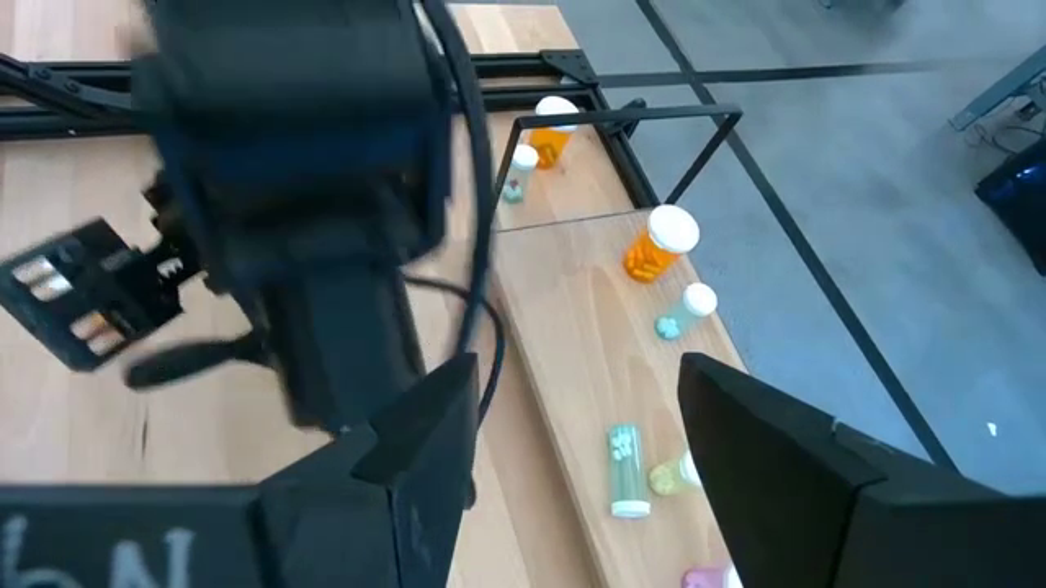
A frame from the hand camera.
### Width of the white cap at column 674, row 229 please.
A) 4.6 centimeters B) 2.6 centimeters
A

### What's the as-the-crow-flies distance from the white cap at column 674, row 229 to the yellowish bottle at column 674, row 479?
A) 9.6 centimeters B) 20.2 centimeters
B

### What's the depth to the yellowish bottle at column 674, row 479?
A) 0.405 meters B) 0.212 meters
A

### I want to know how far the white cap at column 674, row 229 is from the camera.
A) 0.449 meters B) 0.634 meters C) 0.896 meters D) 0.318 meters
A

